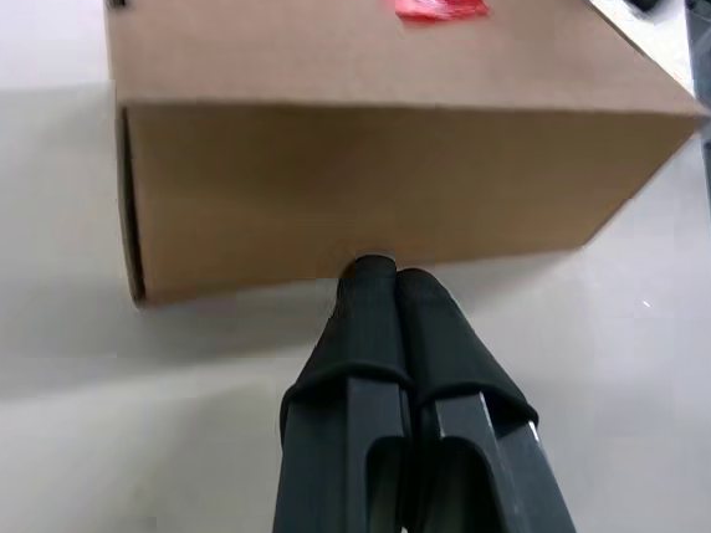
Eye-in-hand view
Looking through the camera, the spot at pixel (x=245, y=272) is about 10.0 centimeters away.
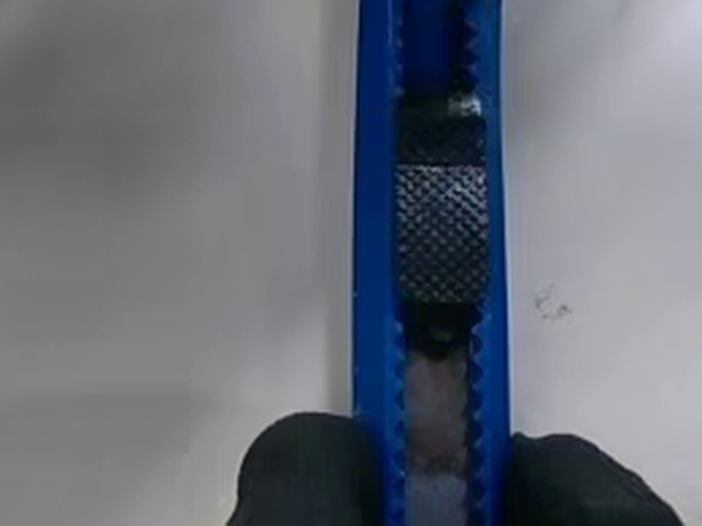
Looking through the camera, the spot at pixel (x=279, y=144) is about 12.5 centimeters away.
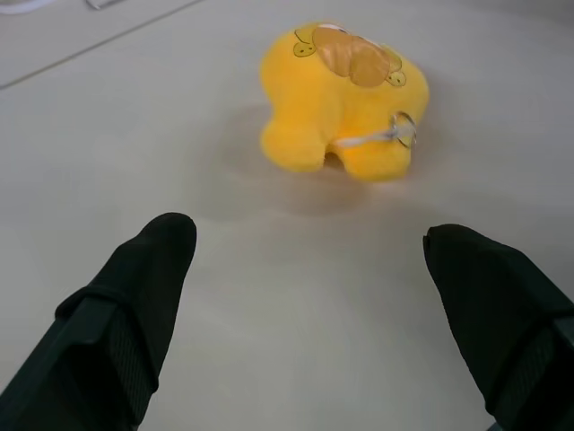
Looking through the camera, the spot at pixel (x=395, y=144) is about 17.8 centimeters away.
